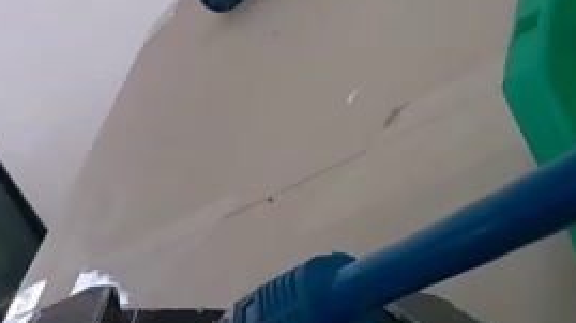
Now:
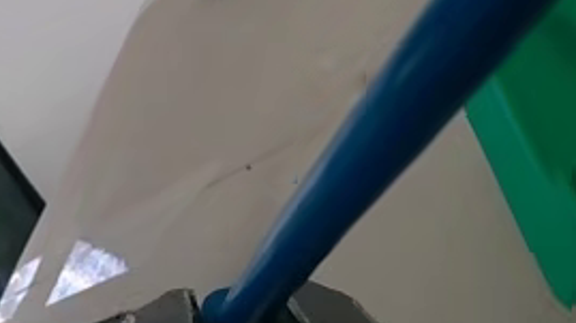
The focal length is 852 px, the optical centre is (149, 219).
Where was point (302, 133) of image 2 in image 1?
[329, 169]
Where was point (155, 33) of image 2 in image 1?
[164, 59]
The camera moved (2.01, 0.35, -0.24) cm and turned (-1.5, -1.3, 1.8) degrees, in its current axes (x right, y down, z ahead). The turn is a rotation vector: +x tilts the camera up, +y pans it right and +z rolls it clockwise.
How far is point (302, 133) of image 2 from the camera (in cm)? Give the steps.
Same point in image 1: (329, 169)
Lens distortion: small
With the camera's turn undone = (329, 169) rotated by (1.5, 1.3, -1.8) degrees = (348, 140)
Parallax in x = 348 - 302 = 46 px
Pixels from centre = 348 - 149 = 199 px
Depth = (focal length * move right - pixels from centre * move ahead) / parallax = (852 * 2.01 - 199 * (-0.24)) / 46 = (1712.52 - (-47.76)) / 46 = 1760.28 / 46 = 38.3 cm
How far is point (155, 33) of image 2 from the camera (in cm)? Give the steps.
Same point in image 1: (164, 59)
Lens distortion: small
With the camera's turn undone = (164, 59) rotated by (1.5, 1.3, -1.8) degrees = (178, 35)
Parallax in x = 178 - 155 = 23 px
Pixels from centre = 178 - 149 = 29 px
Depth = (focal length * move right - pixels from centre * move ahead) / parallax = (852 * 2.01 - 29 * (-0.24)) / 23 = (1712.52 - (-6.96)) / 23 = 1719.48 / 23 = 74.8 cm
